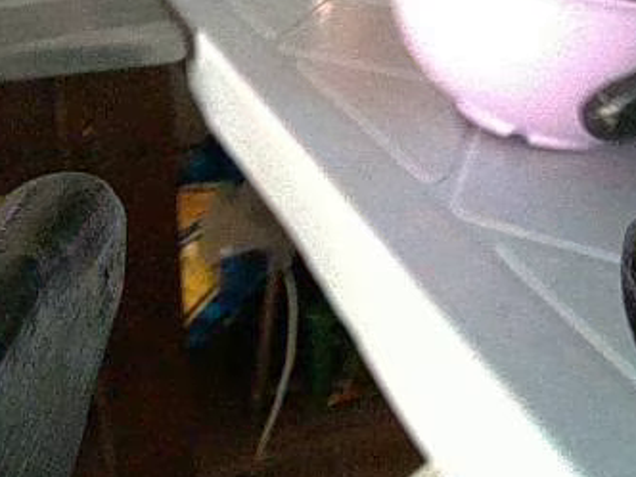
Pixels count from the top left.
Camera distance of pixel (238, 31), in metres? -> about 0.406m
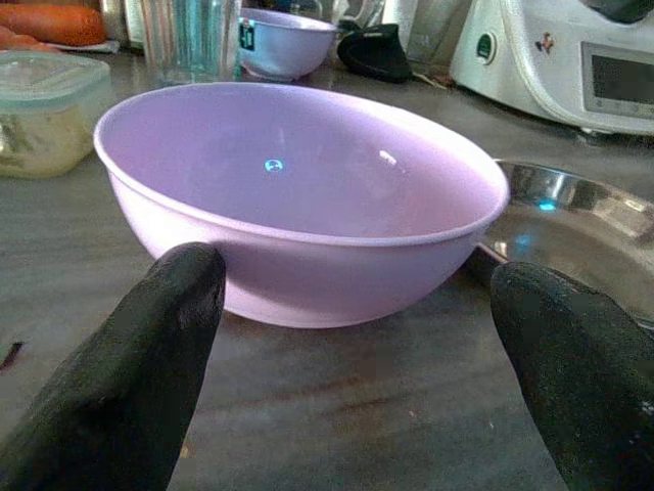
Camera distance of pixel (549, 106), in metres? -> about 0.459m
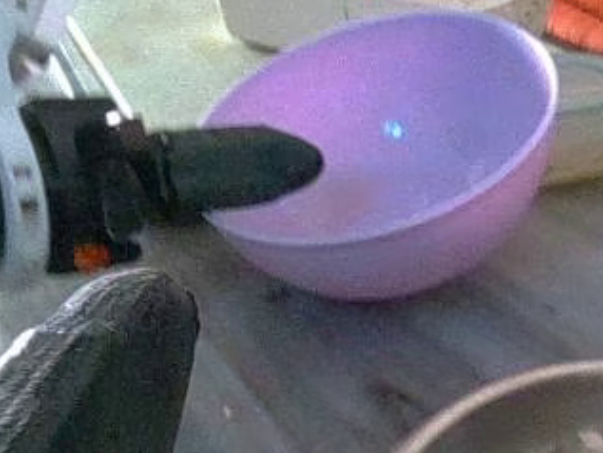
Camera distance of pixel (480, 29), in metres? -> about 0.301m
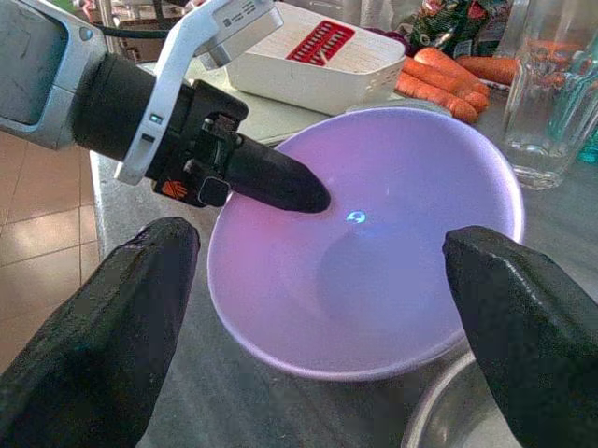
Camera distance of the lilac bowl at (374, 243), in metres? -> about 0.201m
